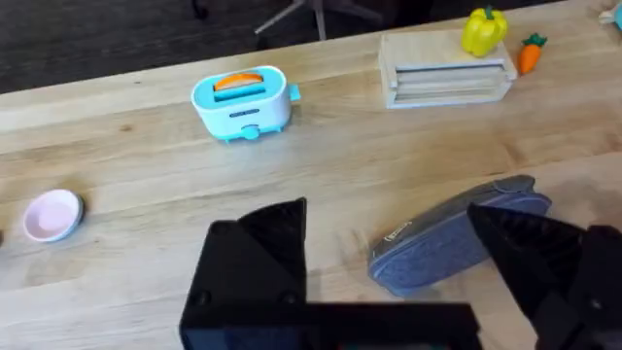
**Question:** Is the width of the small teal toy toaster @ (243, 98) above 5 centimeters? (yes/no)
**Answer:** Yes.

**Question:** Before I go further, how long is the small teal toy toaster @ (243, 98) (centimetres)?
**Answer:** 14.5 centimeters.

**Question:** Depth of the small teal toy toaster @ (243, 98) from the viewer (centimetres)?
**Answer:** 49.2 centimeters.

